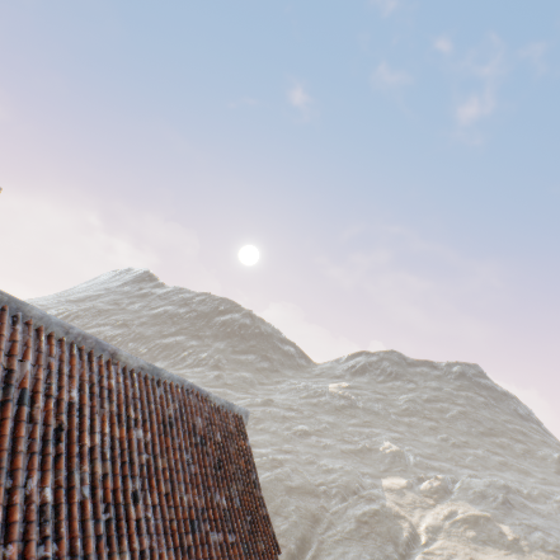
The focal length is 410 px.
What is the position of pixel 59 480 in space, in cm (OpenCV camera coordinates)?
(-268, 246, 552)

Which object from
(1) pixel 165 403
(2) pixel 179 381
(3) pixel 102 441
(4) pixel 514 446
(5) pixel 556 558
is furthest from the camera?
(4) pixel 514 446

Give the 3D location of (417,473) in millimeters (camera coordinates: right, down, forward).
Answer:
(18750, 25764, 54976)

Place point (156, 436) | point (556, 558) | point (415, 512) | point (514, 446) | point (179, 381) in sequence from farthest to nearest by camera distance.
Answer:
1. point (514, 446)
2. point (415, 512)
3. point (556, 558)
4. point (179, 381)
5. point (156, 436)

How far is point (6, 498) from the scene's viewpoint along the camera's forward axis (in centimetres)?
488

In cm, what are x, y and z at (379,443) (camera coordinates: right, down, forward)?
(1554, 2485, 6277)

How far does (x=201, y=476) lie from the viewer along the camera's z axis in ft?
27.6

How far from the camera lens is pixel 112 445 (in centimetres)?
666

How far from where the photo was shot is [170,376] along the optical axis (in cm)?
904

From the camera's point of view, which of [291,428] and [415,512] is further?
[291,428]

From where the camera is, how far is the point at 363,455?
58.8 meters

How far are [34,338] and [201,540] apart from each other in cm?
437

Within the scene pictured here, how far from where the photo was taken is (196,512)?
771 cm

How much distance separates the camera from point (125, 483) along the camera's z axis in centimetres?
650

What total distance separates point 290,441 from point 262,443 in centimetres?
496

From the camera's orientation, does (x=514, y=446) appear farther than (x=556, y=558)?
Yes

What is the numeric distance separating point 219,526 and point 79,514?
3321 mm

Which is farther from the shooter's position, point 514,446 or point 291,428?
point 514,446

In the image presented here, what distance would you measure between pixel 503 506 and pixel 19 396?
185 ft

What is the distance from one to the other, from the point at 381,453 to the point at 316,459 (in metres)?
11.8

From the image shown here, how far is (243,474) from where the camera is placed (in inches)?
394

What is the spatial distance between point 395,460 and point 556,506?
20.4 metres

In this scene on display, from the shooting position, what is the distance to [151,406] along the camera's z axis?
26.2 feet
